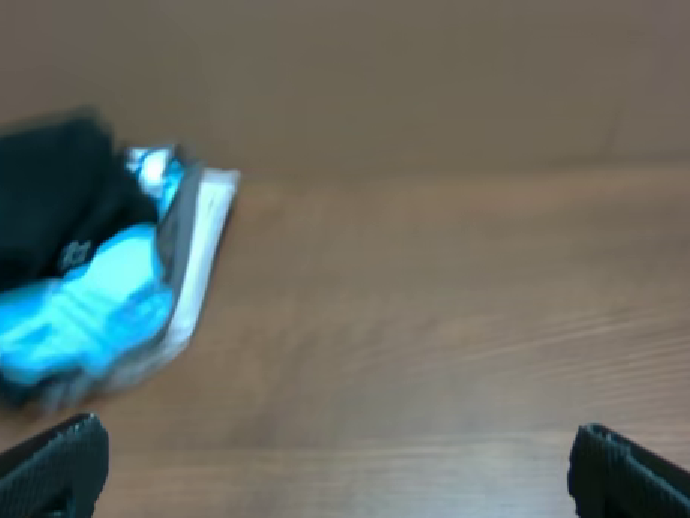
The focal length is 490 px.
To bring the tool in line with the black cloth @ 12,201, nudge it left.
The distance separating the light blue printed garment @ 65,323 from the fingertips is 338 mm.
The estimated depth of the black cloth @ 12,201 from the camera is 372 mm.
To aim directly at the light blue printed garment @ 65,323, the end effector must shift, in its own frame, down.
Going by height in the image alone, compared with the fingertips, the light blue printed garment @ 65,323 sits higher.
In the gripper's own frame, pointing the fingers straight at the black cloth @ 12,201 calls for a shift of 254 mm left and 43 mm down.
